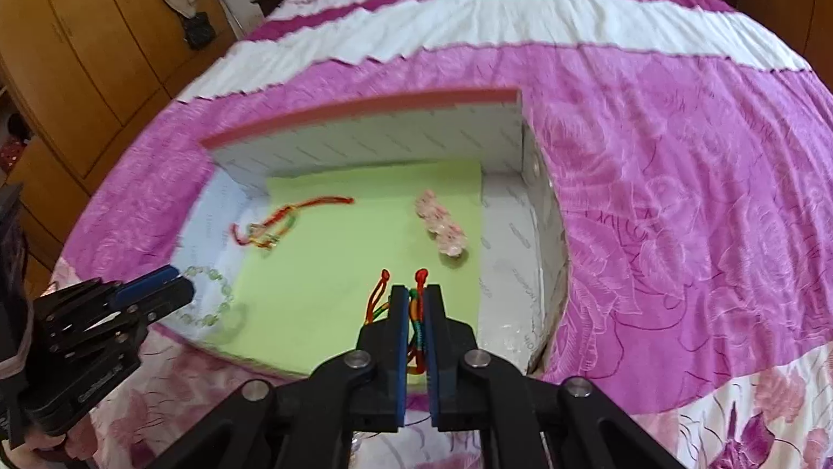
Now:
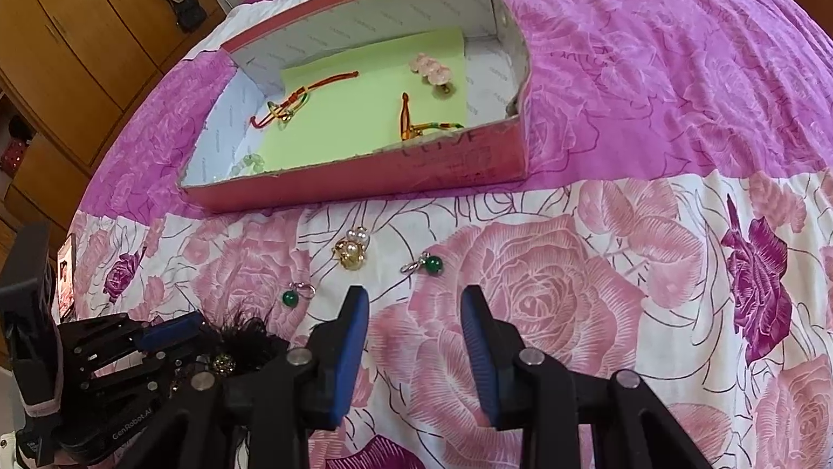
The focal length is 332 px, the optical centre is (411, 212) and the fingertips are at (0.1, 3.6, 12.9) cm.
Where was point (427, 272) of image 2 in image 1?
out of view
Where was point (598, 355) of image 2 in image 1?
out of view
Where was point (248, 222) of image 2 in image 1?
[230, 376]
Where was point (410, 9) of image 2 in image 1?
[421, 136]
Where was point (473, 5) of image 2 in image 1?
[499, 140]
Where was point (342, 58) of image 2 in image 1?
[336, 177]
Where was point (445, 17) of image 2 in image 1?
[463, 148]
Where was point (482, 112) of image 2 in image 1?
[497, 296]
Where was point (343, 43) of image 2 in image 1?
[338, 161]
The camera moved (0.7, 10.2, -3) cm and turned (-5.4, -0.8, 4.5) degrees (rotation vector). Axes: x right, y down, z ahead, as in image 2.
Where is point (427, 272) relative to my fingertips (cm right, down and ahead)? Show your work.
In image 1: out of view, so can't triangulate
Depth ≈ 17.2 cm
Right of the camera = (x − centre x) × depth / focal length = (427 − 411) × 17.2 / 332 = 0.8 cm
Down from the camera = (y − centre y) × depth / focal length = (272 − 212) × 17.2 / 332 = 3.1 cm
From the fingertips = (right, down, depth) − fingertips = (0.8, 3.1, 17.2) − (0.1, 3.6, 12.9) = (0.7, -0.5, 4.3) cm
Between the fingers? no
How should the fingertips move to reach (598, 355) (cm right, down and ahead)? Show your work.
In image 1: out of view, so can't triangulate
Depth ≈ 11.7 cm
Right of the camera ≈ 8.1 cm
Down from the camera ≈ 6.2 cm
From the fingertips = (right, down, depth) − fingertips = (8.1, 6.2, 11.7) − (0.1, 3.6, 12.9) = (8.0, 2.6, -1.2) cm
Between the fingers? no
